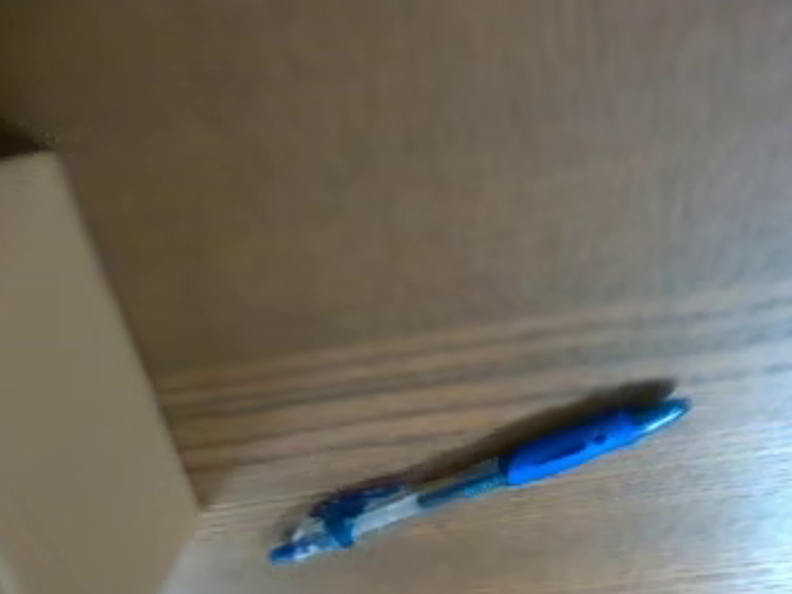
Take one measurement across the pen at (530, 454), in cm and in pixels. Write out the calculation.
Actual size ≈ 14.0 cm
Endpoints: (279, 543), (684, 401)
Size in the image = sqrt((684 - 279)^2 + (543 - 401)^2) = 429 px
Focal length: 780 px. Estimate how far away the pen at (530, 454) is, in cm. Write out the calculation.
Distance = focal length * actual size / size in the image = 780 * 14.0 / 429 = 25.5 cm
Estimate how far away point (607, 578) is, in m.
0.263
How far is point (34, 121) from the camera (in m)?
0.237
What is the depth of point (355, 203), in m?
0.229
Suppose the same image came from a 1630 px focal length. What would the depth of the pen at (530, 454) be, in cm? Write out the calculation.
Distance = focal length * actual size / size in the image = 1630 * 14.0 / 429 = 53.2 cm
